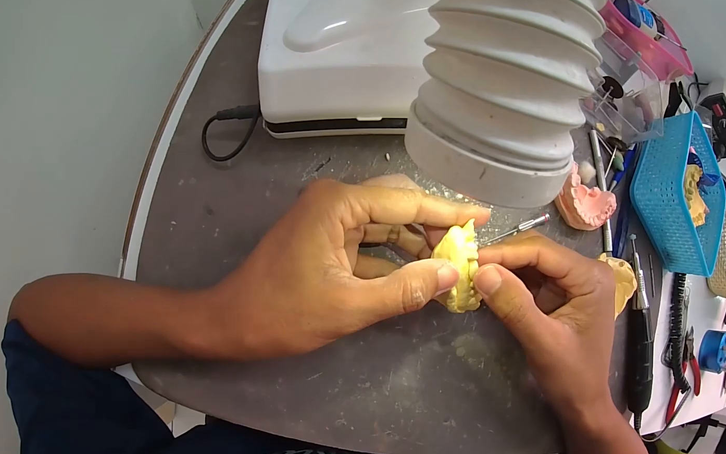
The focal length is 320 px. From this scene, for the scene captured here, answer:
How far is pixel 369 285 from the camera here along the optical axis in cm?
13.5

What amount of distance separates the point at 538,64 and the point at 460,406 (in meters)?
0.218

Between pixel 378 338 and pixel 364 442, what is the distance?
0.079m

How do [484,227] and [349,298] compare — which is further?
[484,227]

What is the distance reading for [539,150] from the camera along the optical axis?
0.082 m

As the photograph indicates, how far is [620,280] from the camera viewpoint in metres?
0.199

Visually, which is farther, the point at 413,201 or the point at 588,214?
the point at 588,214

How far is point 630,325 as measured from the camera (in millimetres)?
214

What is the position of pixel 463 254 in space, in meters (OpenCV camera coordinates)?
(0.048, 0.013, 0.149)

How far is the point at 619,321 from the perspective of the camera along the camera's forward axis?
0.217 meters

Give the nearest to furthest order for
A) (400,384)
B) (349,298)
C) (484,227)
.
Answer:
(349,298) < (400,384) < (484,227)

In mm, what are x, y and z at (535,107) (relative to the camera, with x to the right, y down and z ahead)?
(46, -33, 73)

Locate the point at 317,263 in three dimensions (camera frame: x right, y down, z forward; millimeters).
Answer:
(-19, 15, 136)

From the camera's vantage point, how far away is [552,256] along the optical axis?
14.7cm

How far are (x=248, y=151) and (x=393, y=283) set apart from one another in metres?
0.149

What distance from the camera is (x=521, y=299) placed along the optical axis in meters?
0.136

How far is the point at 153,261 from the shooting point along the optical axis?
7.76 inches

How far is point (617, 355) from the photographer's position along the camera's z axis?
21.2 cm

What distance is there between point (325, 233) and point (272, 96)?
8.8 centimetres

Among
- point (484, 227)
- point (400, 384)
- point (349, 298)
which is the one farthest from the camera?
point (484, 227)

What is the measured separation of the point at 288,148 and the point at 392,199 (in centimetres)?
10.5

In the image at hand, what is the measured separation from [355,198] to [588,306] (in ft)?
0.437
